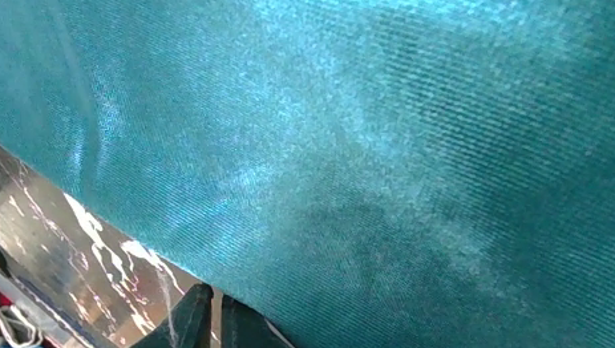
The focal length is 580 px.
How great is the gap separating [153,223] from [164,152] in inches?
1.07

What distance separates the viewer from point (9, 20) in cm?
11.8

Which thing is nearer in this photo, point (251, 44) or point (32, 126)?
point (251, 44)

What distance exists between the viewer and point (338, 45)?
0.072 m

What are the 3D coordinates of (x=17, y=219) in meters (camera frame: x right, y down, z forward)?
(-0.148, 0.023, 0.278)

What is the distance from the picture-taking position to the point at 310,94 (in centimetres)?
8.0

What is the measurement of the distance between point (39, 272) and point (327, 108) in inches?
13.11

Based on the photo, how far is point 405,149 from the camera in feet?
0.246

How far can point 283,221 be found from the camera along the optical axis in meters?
0.103

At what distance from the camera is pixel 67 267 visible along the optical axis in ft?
0.926

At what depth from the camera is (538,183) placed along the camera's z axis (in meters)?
0.066

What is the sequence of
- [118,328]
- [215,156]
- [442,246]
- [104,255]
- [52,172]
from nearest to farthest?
[442,246]
[215,156]
[52,172]
[104,255]
[118,328]

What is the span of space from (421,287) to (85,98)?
0.078 metres

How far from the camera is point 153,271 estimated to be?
187 millimetres

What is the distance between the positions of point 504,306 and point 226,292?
7.3cm

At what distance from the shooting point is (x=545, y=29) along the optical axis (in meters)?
0.056

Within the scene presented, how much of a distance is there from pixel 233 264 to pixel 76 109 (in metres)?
0.049

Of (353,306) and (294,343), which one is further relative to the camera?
(294,343)

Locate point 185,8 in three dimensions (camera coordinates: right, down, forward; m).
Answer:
(-0.018, -0.024, 0.085)

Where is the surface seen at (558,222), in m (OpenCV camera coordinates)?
(0.028, 0.006, 0.067)

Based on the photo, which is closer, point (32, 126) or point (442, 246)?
point (442, 246)

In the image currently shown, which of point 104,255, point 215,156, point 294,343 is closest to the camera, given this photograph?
point 215,156

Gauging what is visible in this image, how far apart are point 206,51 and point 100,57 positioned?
2.9 cm
